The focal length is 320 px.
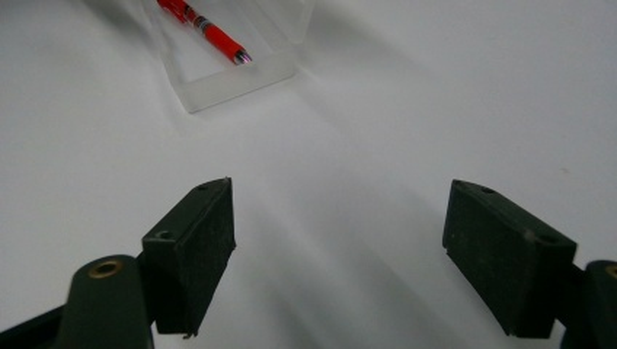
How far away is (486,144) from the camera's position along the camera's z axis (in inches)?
6.17

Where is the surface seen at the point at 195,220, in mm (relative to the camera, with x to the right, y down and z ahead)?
(-26, 10, 73)

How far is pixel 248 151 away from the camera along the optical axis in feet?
0.535

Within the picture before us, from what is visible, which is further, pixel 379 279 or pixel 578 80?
pixel 578 80

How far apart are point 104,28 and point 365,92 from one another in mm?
217

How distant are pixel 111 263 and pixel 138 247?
0.256ft

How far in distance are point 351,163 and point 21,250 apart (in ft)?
0.510

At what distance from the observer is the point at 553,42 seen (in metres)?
0.201

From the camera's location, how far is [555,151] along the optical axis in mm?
153

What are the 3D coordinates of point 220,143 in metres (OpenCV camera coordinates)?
(-0.046, -0.017, 0.168)

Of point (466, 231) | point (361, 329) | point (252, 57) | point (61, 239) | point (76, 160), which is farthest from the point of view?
point (252, 57)

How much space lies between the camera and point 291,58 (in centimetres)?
18.9

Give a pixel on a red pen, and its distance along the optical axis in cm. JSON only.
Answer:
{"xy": [204, 29], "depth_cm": 21.5}

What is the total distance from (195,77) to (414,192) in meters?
0.150

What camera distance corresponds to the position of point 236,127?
17.4 cm

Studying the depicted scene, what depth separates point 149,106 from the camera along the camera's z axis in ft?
0.621

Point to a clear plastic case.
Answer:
(240, 76)

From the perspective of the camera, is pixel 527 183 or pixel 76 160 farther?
pixel 76 160

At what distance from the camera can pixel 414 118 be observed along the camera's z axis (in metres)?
0.169
